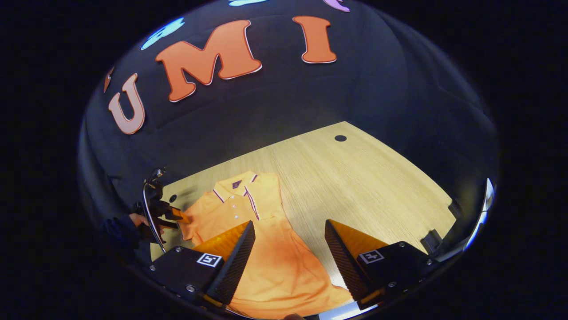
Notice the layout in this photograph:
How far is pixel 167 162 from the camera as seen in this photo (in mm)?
529

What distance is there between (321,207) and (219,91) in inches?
21.08

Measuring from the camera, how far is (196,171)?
63.0 centimetres

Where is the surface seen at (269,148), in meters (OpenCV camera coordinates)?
(-0.070, -0.078, 0.647)

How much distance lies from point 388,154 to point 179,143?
33.64 inches

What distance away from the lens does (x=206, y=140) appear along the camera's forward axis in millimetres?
535

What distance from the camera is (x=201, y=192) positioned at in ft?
1.658

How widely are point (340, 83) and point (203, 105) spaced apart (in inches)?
22.36

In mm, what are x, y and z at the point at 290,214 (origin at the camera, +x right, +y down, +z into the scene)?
(16, 155, 357)

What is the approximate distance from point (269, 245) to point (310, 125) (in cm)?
57.6

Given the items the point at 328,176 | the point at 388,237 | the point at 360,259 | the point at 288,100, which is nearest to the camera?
the point at 360,259

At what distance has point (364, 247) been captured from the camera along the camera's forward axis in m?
0.077

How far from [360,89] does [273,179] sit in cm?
62.3

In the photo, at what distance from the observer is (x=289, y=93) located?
1.611 ft

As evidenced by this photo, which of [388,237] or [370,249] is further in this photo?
[388,237]

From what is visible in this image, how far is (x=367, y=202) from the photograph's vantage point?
320 mm

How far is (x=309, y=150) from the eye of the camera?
1.855 ft

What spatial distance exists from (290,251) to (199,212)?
343mm

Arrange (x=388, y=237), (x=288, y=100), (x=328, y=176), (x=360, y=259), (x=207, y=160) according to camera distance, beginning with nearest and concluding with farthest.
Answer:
1. (x=360, y=259)
2. (x=388, y=237)
3. (x=328, y=176)
4. (x=288, y=100)
5. (x=207, y=160)

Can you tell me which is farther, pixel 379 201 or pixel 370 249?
pixel 379 201

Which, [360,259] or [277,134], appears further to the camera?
[277,134]

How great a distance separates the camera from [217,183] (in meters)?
0.503

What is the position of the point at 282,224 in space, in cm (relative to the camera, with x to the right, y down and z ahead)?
(-0.7, 17.7, 33.4)
